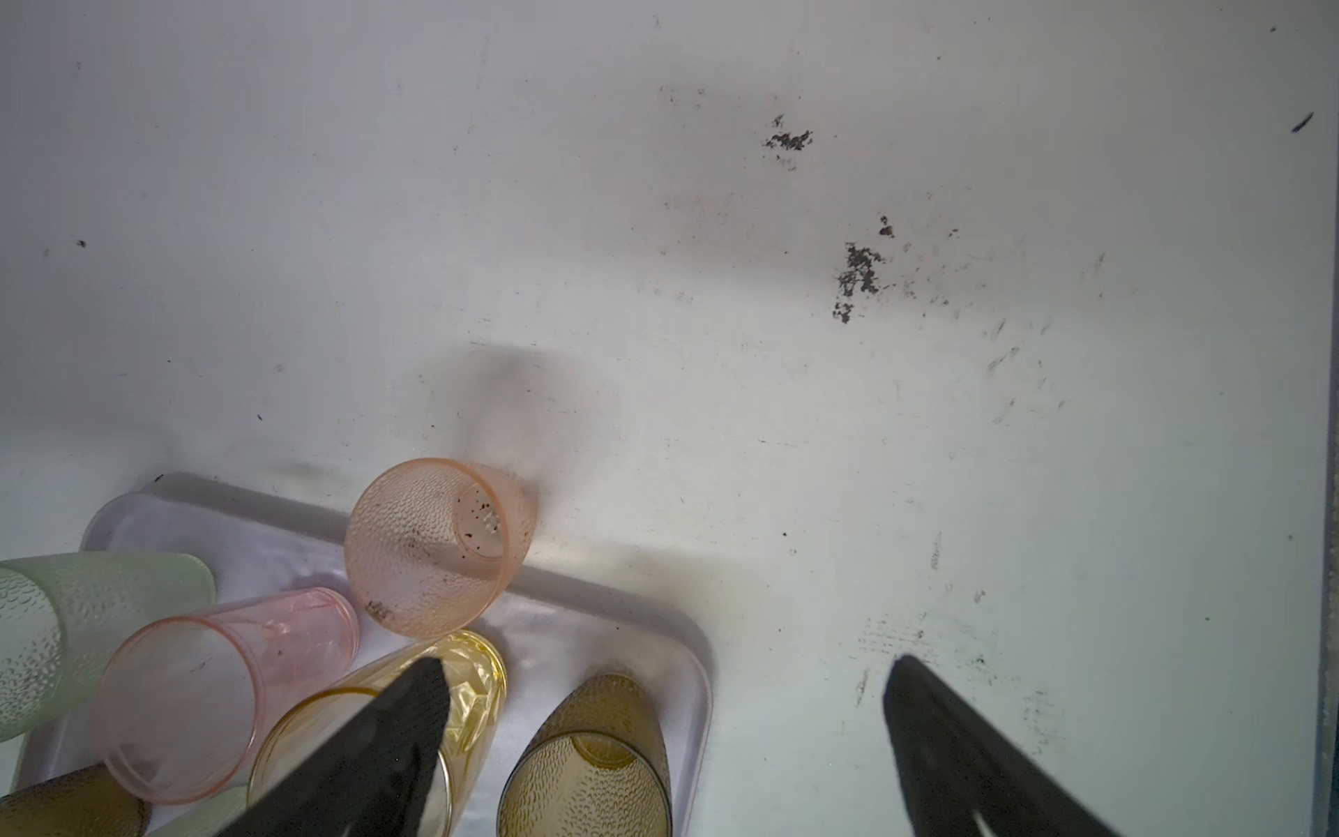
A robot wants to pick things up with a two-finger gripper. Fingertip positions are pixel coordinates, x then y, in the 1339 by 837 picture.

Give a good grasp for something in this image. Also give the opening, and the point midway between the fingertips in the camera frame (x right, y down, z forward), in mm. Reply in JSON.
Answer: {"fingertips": [[451, 446], [499, 612]], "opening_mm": 90, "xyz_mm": [-107, 61, 262]}

